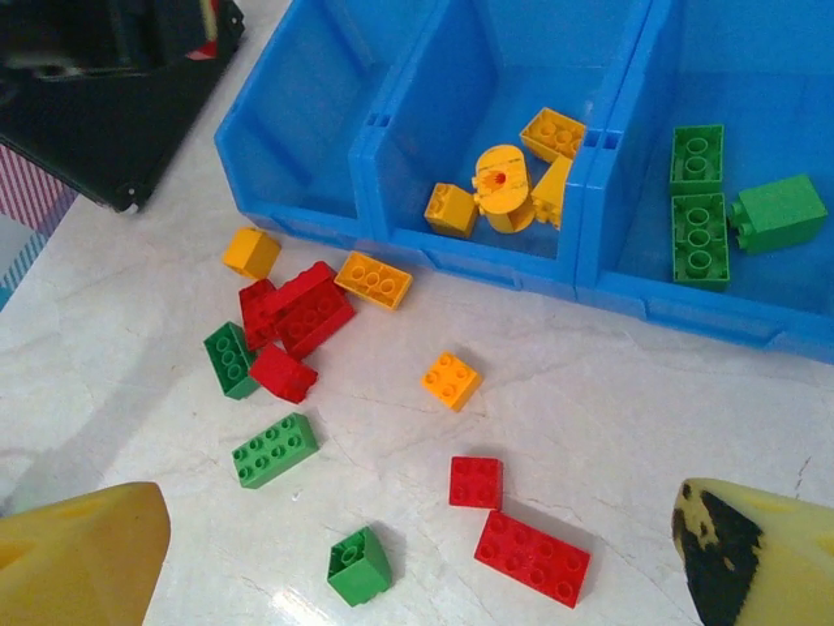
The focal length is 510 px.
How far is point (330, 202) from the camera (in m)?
0.496
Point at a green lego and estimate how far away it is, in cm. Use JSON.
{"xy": [779, 214], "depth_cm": 31.1}
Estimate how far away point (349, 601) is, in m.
0.339
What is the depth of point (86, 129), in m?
0.525
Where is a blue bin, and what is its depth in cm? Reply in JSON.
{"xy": [746, 65], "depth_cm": 38.2}
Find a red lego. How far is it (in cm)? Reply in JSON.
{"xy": [545, 564], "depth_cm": 30.2}
